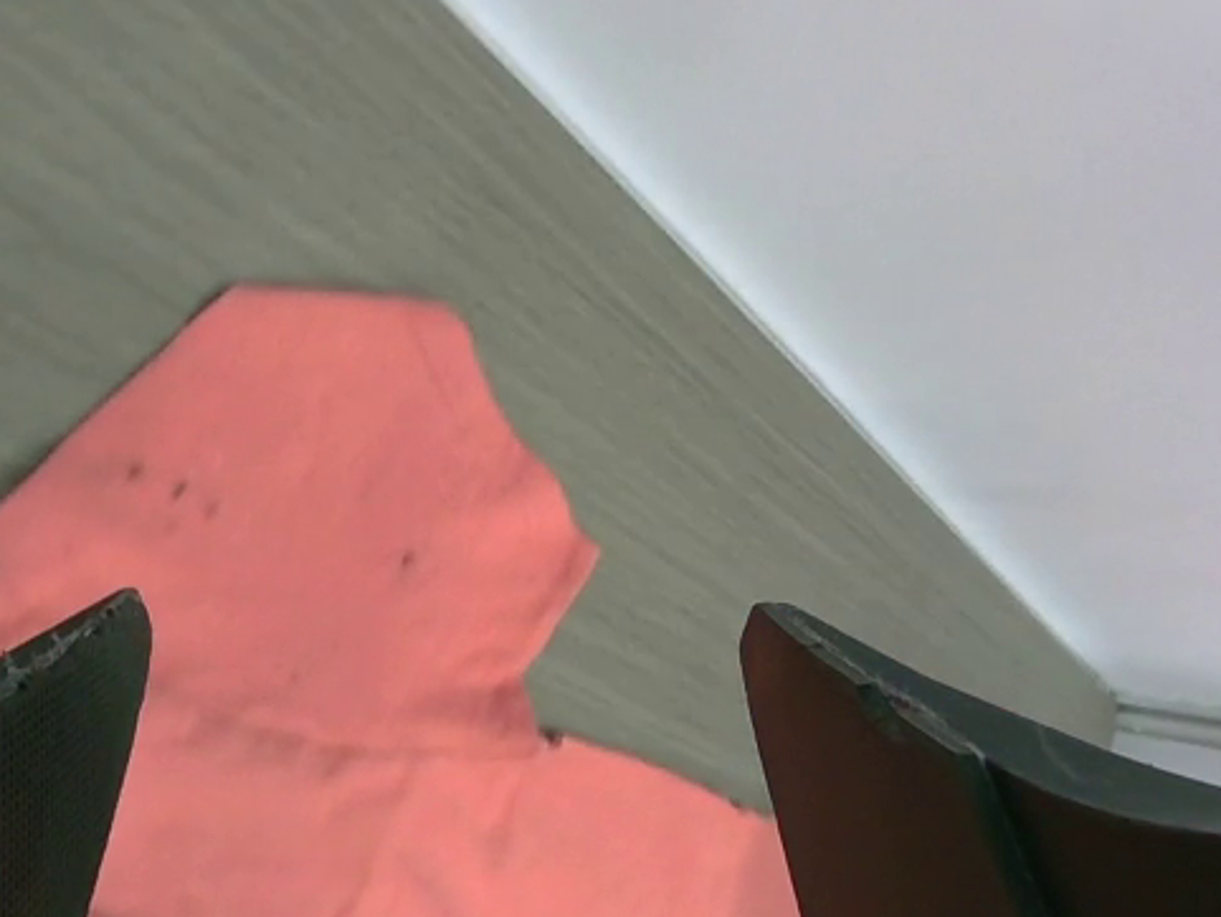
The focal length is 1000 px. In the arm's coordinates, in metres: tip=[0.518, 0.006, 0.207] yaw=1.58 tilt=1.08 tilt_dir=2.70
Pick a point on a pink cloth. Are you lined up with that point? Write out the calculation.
Pink cloth: at (368, 890)
Spot straight below the gripper: (61, 568)
Gap right in the image ≈ 0.112 m
Gap up in the image ≈ -0.120 m
Image right, in the arm's axes = (cos(yaw), sin(yaw)) = (cos(1.58), sin(1.58)) = (-0.009, 1.000)
Image up, in the arm's axes = (-sin(yaw), cos(yaw)) = (-1.000, -0.009)
Move = gap right × image right + gap up × image up = 0.112 × (-0.009, 1.000) + (-0.120) × (-1.000, -0.009) = (0.119, 0.113) m
New position = tip + move = (0.518, 0.006) + (0.119, 0.113) = (0.637, 0.119) m
Distance to move = √(0.119² + 0.113²) = 0.164 m
Lined up (within 0.02 m)? 0.164 ≥ 0.02, so no
